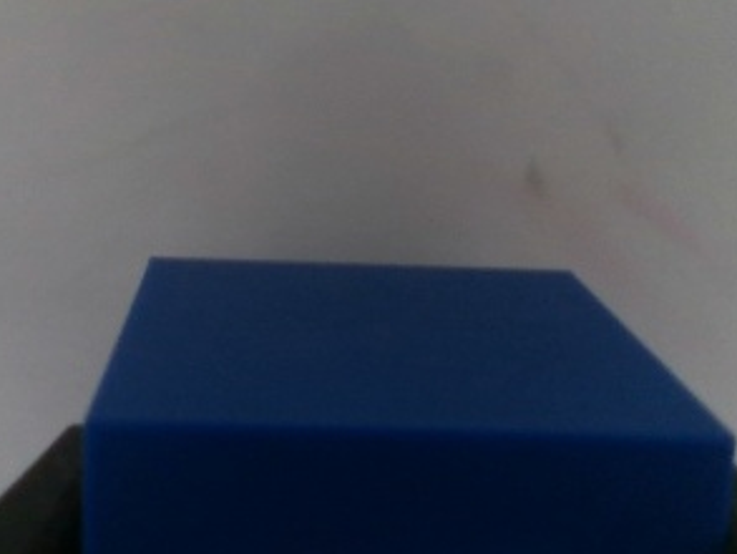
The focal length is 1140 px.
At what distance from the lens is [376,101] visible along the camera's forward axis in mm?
178

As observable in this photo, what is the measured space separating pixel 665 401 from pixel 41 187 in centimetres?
10.6

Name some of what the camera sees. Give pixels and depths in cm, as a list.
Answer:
- blue cube (411, 462): 10.1 cm

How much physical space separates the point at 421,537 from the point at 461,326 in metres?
0.038

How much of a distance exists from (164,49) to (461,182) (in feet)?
0.168

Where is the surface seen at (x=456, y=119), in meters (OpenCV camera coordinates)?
(0.014, -0.025, 0.180)

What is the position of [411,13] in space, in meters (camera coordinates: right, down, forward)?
(0.007, -0.041, 0.177)

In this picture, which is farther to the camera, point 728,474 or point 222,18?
point 222,18

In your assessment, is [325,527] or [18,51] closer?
[325,527]

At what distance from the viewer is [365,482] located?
0.330 feet

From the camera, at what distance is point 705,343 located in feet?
0.627

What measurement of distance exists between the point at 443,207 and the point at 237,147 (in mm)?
34

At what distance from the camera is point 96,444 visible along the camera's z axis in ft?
0.324

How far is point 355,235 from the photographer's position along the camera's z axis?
0.593 feet

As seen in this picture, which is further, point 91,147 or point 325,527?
point 91,147

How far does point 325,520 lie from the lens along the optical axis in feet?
0.330

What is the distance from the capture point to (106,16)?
17.2cm

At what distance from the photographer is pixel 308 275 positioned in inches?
5.93
